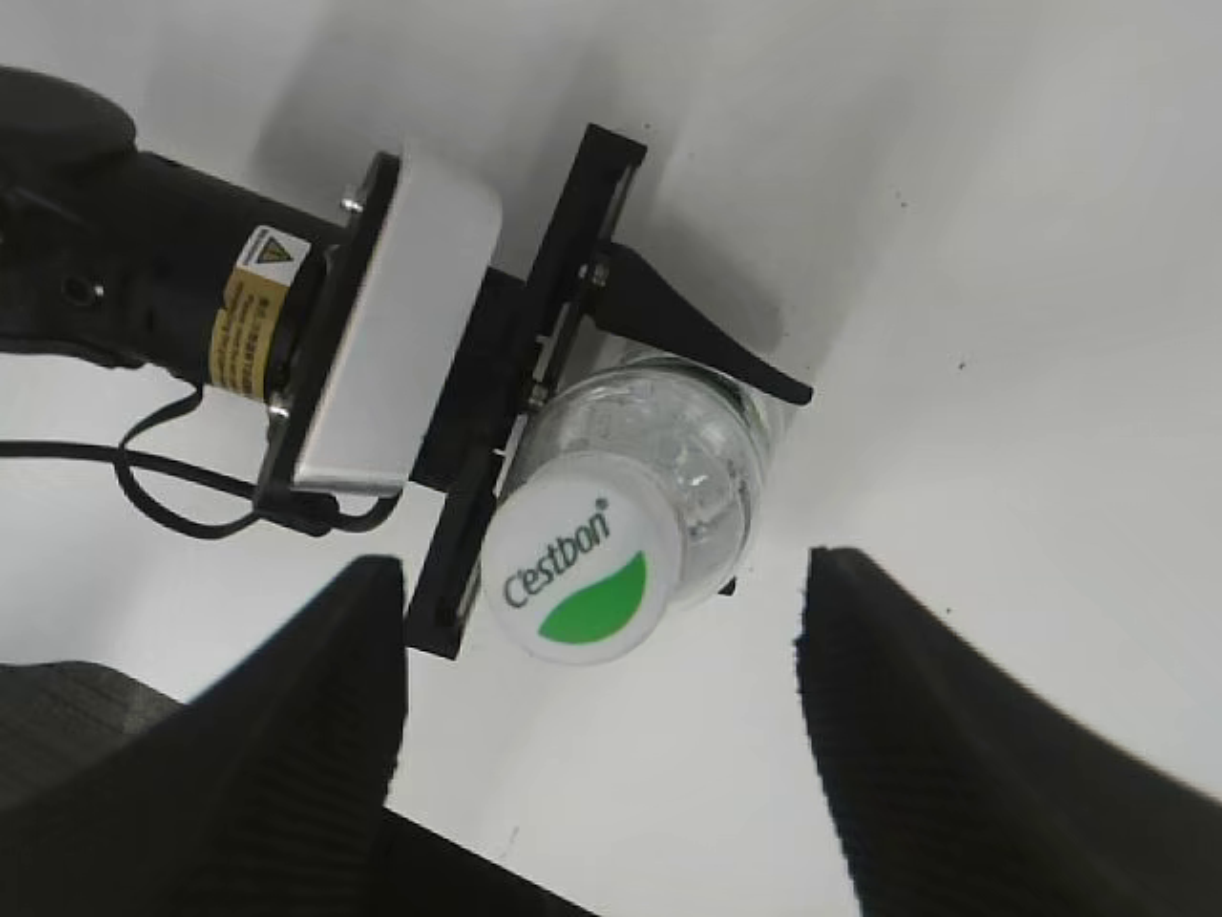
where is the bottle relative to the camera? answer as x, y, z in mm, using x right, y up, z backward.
(3, -10, -148)
